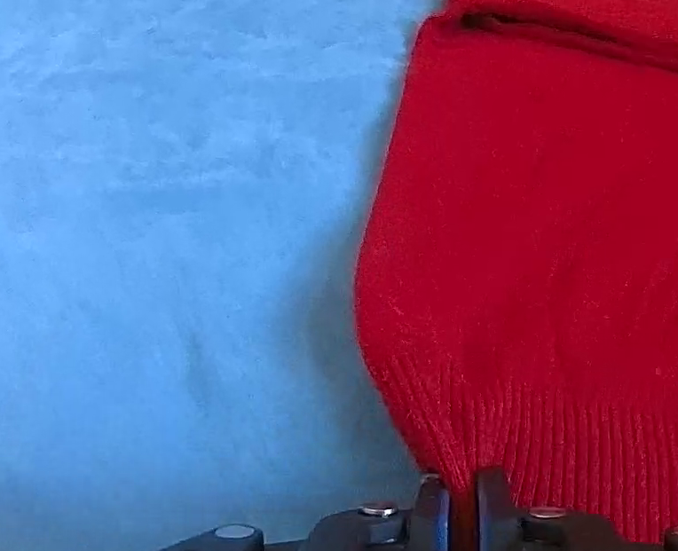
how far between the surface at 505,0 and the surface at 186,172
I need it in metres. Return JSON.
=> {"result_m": 0.27}
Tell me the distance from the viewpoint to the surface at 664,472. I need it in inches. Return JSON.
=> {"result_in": 6}
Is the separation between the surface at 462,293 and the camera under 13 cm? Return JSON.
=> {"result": false}
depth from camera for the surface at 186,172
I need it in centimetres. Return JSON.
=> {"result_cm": 28}
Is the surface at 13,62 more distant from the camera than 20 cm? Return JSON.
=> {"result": true}
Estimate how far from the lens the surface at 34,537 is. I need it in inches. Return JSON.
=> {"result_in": 6}
